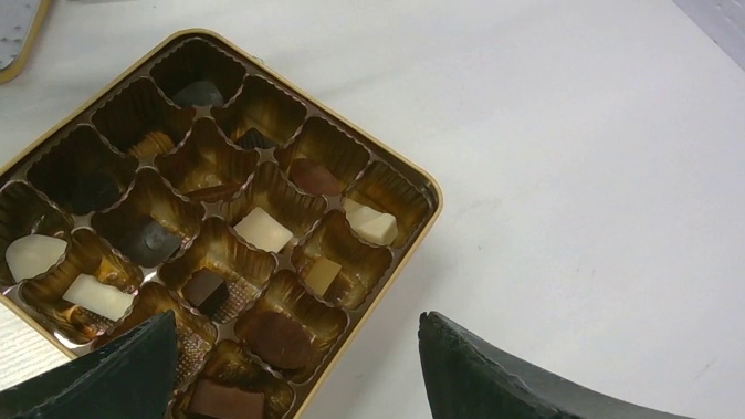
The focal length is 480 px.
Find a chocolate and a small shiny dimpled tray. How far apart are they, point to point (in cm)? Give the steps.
Chocolate: pixel (220, 402), depth ≈ 21.3 cm
Small shiny dimpled tray: pixel (205, 203), depth ≈ 22.8 cm
Gap in the image plane ≈ 9.1 cm
Depth gap = 22.8 - 21.3 = 1.5 cm
Straight-line distance = √(gap in the image plane² + depth gap²) = √(9.1² + 1.5²) = 9.2 cm
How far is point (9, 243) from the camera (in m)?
0.241
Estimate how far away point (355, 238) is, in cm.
25.0
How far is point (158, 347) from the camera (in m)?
0.128
